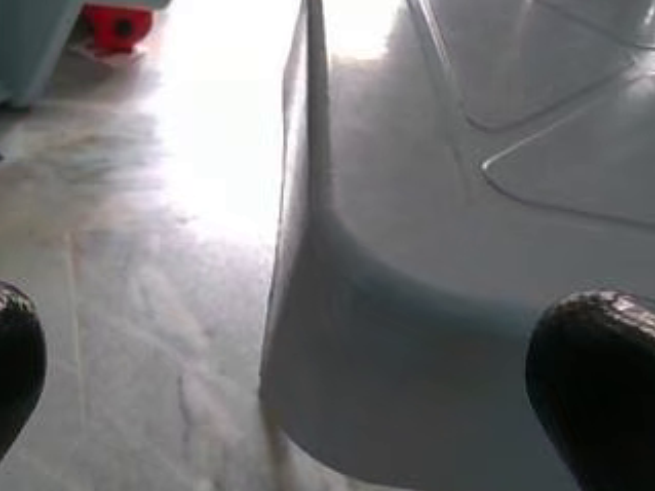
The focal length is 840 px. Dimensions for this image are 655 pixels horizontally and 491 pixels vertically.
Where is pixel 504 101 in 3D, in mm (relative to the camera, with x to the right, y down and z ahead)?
(39, -32, 193)

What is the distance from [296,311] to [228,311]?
1.023 meters

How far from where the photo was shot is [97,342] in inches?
41.86

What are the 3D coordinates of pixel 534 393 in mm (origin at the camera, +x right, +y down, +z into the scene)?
(25, 18, 105)

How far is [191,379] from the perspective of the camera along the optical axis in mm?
1055

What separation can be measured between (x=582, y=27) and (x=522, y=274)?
0.138 m

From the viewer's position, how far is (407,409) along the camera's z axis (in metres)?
0.141

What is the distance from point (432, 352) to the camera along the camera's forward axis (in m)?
0.134

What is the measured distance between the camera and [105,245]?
47.63 inches

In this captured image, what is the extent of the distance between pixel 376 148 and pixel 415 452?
5.8cm

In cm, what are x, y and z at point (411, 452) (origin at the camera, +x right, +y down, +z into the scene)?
(1.4, 3.6, 14.6)

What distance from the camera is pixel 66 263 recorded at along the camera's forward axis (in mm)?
1161

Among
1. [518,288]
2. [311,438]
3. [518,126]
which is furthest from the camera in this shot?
[518,126]

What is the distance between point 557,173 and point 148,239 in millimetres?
1122

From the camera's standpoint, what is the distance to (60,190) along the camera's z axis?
1.281m

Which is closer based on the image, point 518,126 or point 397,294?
point 397,294

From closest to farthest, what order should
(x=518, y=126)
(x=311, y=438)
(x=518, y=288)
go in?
(x=518, y=288) < (x=311, y=438) < (x=518, y=126)

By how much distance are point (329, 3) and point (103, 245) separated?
1033mm

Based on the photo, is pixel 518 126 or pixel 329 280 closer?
pixel 329 280

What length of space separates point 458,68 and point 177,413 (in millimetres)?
867

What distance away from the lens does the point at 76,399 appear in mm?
987

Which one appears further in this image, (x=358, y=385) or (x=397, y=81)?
(x=397, y=81)

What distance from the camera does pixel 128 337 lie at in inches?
42.61
